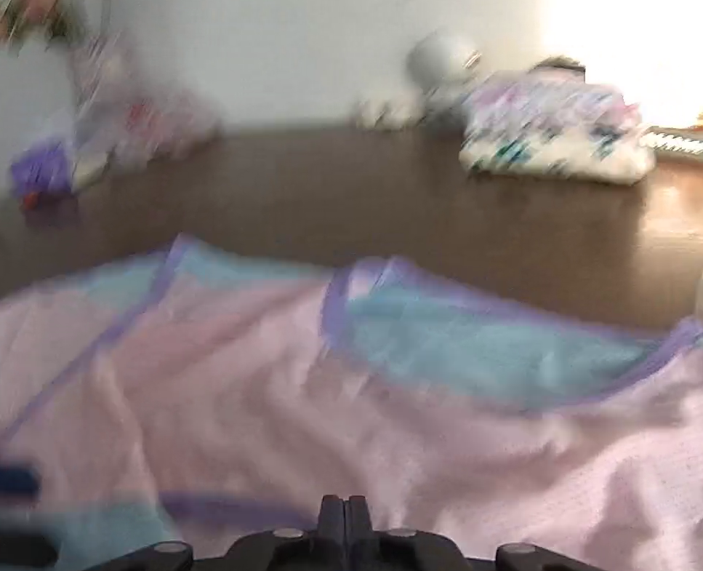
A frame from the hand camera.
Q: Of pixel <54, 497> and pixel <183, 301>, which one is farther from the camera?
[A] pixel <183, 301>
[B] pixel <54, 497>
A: A
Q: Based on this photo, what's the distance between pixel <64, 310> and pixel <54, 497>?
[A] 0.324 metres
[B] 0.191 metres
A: B
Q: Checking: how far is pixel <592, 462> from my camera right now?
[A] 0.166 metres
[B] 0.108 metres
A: A
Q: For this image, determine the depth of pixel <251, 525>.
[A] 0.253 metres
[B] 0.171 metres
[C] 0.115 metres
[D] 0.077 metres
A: B
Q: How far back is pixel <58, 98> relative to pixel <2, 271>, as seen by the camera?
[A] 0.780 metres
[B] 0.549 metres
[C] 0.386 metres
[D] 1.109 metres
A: B
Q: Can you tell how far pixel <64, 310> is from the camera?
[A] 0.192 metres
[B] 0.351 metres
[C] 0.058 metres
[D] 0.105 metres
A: B
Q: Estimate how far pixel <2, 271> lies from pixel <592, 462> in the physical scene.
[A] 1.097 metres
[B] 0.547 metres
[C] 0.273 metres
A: B
